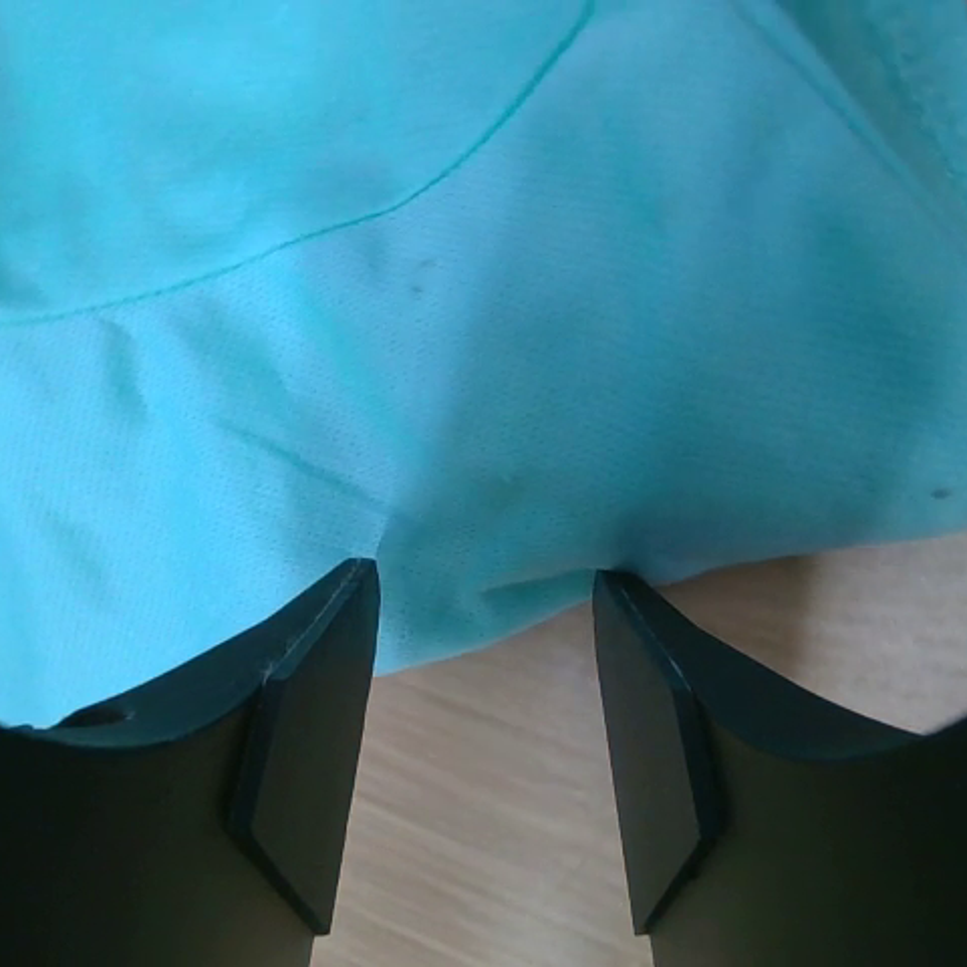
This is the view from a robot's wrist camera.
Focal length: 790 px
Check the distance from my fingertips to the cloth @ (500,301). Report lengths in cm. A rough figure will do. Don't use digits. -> five centimetres
